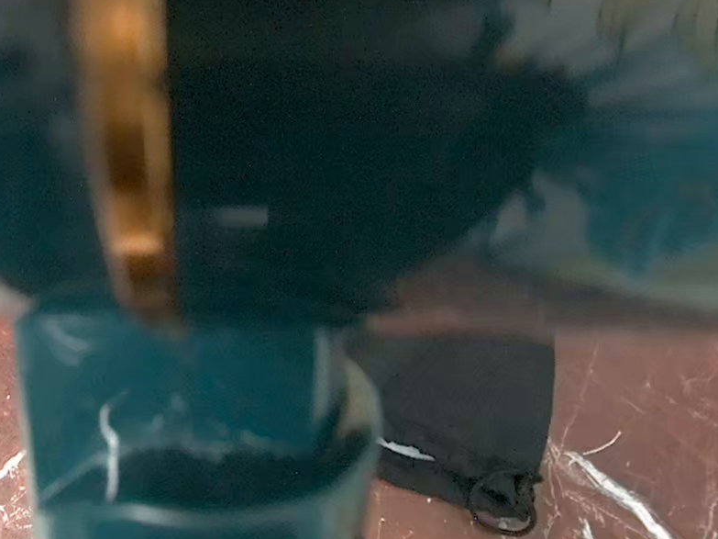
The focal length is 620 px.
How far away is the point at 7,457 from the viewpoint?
1.048 ft

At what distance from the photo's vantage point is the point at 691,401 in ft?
1.751

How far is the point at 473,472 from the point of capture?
43.1 cm

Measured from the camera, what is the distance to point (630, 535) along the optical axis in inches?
18.91

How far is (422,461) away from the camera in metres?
0.423

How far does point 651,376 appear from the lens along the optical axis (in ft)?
1.724

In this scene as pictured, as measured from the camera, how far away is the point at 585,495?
0.475m

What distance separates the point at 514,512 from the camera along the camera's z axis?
1.449 ft

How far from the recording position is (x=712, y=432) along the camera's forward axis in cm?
53.2
